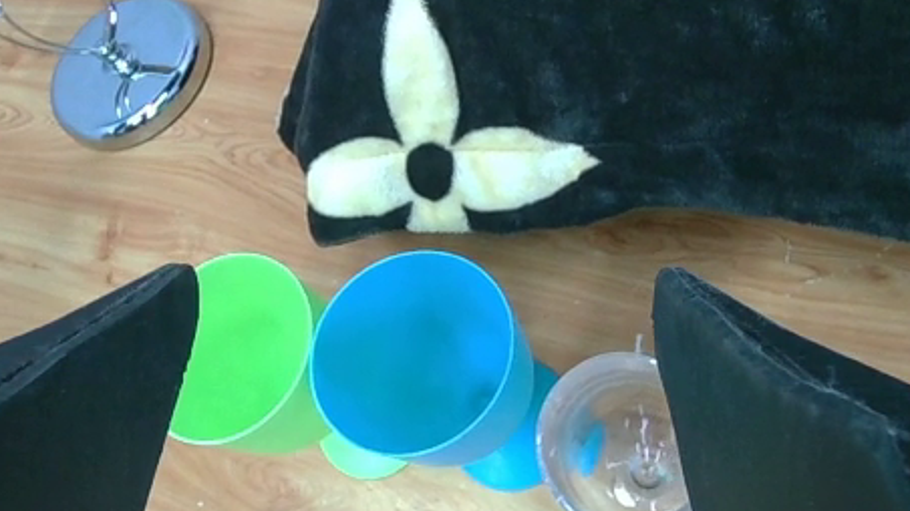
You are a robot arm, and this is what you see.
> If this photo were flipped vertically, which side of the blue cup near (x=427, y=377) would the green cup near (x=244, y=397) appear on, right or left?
Left.
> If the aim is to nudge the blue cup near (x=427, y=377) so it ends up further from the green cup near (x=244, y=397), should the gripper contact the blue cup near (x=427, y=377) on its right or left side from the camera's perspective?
Left.
